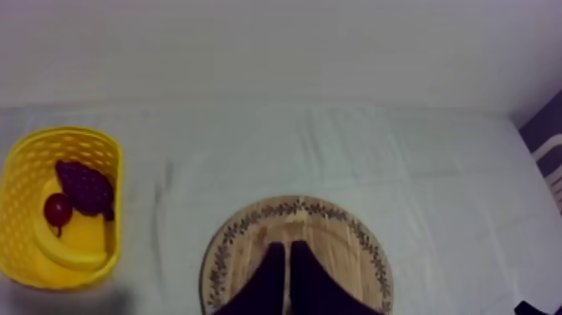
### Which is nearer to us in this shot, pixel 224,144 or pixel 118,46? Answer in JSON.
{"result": "pixel 118,46"}

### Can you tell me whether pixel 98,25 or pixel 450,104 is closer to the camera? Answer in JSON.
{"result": "pixel 98,25"}

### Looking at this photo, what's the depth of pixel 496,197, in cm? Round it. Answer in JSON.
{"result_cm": 70}

